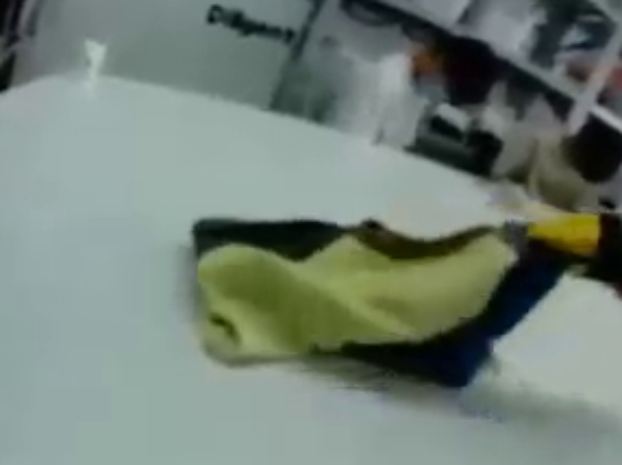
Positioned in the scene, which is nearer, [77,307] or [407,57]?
[77,307]

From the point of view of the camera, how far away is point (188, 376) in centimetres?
26.7

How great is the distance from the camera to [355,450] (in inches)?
9.66

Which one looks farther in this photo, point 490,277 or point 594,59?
point 594,59

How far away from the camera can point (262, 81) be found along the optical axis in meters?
2.69

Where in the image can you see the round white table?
(22,426)

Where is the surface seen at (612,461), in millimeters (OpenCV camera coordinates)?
(231, 181, 275)

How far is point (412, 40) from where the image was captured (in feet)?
8.67

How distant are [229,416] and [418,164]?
983mm

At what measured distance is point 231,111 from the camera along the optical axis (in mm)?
998

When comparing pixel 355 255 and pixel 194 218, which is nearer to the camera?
pixel 355 255

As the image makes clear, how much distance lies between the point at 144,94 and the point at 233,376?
0.82 metres

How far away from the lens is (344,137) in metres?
1.11

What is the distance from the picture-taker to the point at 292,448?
0.777 ft

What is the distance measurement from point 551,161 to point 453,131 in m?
0.94

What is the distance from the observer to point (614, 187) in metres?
2.75

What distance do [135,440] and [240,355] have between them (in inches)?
3.83

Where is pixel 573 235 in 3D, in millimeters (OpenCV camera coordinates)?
(170, -2, 270)
